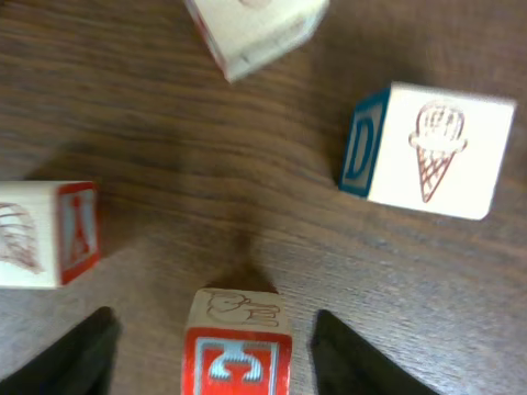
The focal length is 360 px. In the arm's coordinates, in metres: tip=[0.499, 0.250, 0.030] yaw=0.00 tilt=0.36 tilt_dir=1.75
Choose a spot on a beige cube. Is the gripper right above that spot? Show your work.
Beige cube: at (23, 223)
Where the gripper would land: (213, 317)
Offset right in the picture ~ -0.053 m
Offset up in the picture ~ 0.027 m
Picture right, in the arm's axes = (cos(yaw), sin(yaw)) = (cos(0.00), sin(0.00)) = (1.000, 0.000)
Picture up, in the arm's axes = (-sin(yaw), cos(yaw)) = (0.000, 1.000)
Move = offset right * picture right + offset up * picture up = -0.053 * (1.000, 0.000) + 0.027 * (0.000, 1.000) = (-0.053, 0.027) m
New position = tip + move = (0.499, 0.250) + (-0.053, 0.027) = (0.446, 0.277) m
Distance to move = sqrt((-0.053)**2 + 0.027**2) = 0.059 m
Lined up (within 0.02 m)? 0.059 >= 0.02, so no
